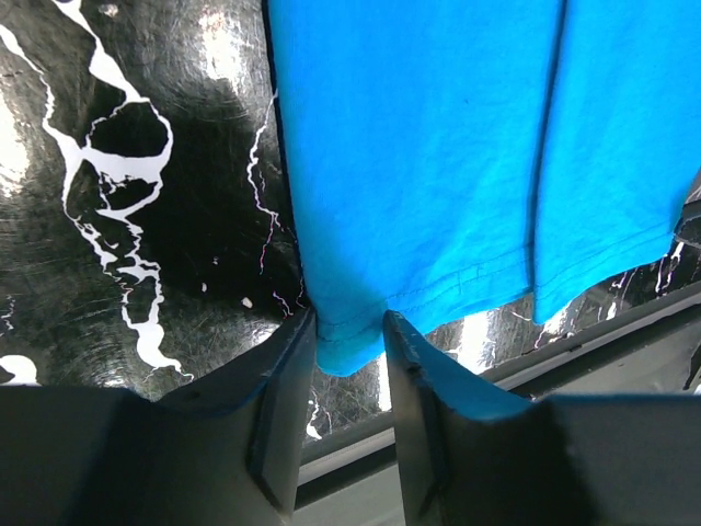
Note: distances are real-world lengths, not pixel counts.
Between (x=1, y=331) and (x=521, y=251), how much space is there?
0.177m

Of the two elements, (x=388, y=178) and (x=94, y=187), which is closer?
(x=94, y=187)

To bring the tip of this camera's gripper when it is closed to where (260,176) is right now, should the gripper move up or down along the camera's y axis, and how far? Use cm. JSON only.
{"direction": "up", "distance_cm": 4.5}

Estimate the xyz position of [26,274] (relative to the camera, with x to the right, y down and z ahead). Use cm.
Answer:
(-8.1, 0.2, 10.5)

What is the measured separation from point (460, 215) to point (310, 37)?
0.080 m

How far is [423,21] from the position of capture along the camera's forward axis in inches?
4.62

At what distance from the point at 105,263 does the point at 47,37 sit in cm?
5.3

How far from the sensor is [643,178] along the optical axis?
0.194m

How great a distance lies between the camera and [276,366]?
0.310ft

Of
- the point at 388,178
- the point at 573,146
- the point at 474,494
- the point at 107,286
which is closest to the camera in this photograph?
the point at 474,494

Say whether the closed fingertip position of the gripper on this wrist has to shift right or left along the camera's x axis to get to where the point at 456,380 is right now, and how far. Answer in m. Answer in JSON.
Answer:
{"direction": "right", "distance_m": 0.023}

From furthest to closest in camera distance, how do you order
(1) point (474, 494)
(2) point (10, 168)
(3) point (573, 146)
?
(3) point (573, 146) → (2) point (10, 168) → (1) point (474, 494)

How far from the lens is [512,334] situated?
0.713 ft

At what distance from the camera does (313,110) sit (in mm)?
116

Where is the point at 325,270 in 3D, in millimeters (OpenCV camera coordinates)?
(-9, 1, 139)

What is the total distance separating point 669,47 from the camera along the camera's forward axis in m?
0.165

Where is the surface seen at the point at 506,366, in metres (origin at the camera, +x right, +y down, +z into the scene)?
(0.085, 0.054, 0.233)

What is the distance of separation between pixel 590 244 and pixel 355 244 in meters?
0.120

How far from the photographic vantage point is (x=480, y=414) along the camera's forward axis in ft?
0.207

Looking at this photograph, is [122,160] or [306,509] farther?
[306,509]

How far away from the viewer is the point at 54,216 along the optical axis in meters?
0.101

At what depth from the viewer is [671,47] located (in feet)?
0.543

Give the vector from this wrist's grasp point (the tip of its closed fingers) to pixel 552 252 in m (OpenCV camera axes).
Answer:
(0.088, -0.025, 0.032)

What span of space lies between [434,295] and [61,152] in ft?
0.409

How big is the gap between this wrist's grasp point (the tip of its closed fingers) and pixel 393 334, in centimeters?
2.4

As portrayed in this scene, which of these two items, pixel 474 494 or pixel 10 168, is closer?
pixel 474 494

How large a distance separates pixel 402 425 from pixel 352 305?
0.047 meters
